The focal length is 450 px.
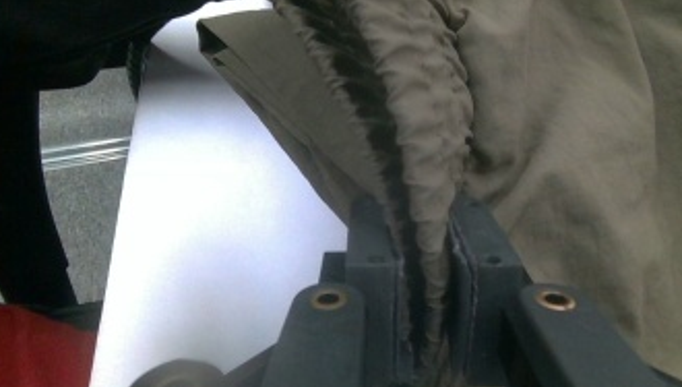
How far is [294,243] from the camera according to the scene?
0.680 ft

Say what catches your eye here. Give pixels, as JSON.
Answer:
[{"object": "cloth", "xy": [606, 131]}]

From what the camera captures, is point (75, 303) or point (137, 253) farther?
point (75, 303)

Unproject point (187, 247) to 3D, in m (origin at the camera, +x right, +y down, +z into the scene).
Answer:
(-0.069, 0.024, 0.206)

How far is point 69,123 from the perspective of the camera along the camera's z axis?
1357 millimetres

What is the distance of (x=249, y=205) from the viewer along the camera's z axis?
0.223m

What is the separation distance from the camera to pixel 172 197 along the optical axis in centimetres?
22.6

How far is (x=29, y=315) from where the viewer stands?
1.075 feet

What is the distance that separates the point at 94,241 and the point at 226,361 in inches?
40.45

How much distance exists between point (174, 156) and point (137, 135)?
2.9 centimetres

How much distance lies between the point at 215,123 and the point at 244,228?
8.3 cm

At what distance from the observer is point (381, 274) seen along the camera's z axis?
7.8 centimetres

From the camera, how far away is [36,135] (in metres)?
0.334

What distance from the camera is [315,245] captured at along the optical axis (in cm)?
20.6

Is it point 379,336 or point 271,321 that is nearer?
point 379,336

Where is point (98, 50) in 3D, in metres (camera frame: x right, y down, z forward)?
(-0.144, -0.085, 0.278)

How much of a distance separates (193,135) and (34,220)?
209 millimetres

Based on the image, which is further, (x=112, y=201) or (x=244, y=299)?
(x=112, y=201)
